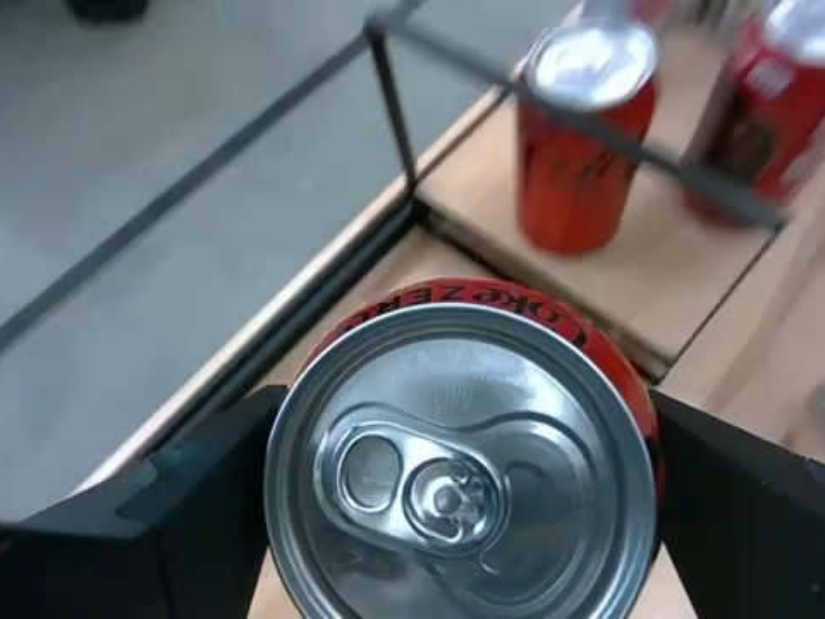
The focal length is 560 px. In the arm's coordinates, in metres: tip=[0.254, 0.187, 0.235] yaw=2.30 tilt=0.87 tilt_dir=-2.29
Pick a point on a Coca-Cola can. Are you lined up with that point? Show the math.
Coca-Cola can: pixel (463, 490)
Spot straight below the gripper: (460, 411)
Offset right in the picture: about 0.001 m
Offset up in the picture: about -0.021 m
Picture right, in the arm's axes = (cos(yaw), sin(yaw)) = (cos(2.30), sin(2.30)) = (-0.666, 0.746)
Picture up, in the arm's axes = (-sin(yaw), cos(yaw)) = (-0.746, -0.666)
Move = offset right * picture right + offset up * picture up = 0.001 * (-0.666, 0.746) + (-0.021) * (-0.746, -0.666) = (0.015, 0.015) m
Goal = tip + move = (0.254, 0.187) + (0.015, 0.015) = (0.269, 0.202) m
Length of the move = sqrt(0.015^2 + 0.015^2) = 0.021 m
Lined up (within 0.02 m)? 0.021 >= 0.02, so no
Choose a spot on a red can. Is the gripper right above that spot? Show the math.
Red can: pixel (806, 66)
Spot straight below the gripper: (460, 411)
Offset right in the picture: about 0.149 m
Offset up in the picture: about 0.167 m
Picture right, in the arm's axes = (cos(yaw), sin(yaw)) = (cos(2.30), sin(2.30)) = (-0.666, 0.746)
Picture up, in the arm's axes = (-sin(yaw), cos(yaw)) = (-0.746, -0.666)
Move = offset right * picture right + offset up * picture up = 0.149 * (-0.666, 0.746) + 0.167 * (-0.746, -0.666) = (-0.224, 0.000) m
Goal = tip + move = (0.254, 0.187) + (-0.224, 0.000) = (0.030, 0.187) m
Length of the move = sqrt((-0.224)^2 + 0.000^2) = 0.224 m
Lined up (within 0.02 m)? 0.224 >= 0.02, so no
